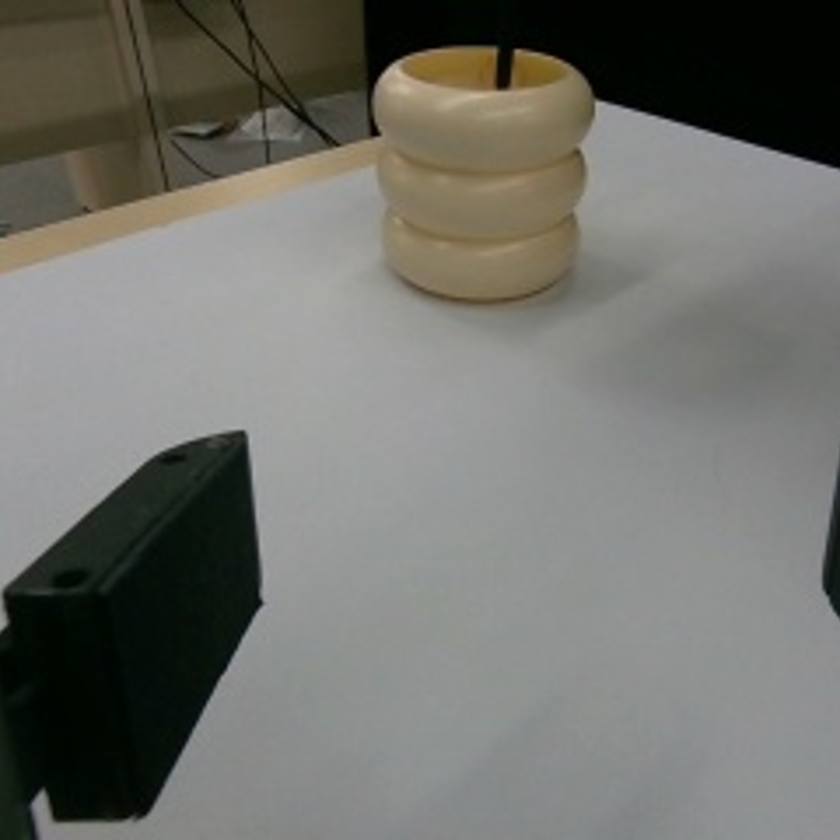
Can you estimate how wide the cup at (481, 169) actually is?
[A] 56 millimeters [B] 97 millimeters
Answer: B
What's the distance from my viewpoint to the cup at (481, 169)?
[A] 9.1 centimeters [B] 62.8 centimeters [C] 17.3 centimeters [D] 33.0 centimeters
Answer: D
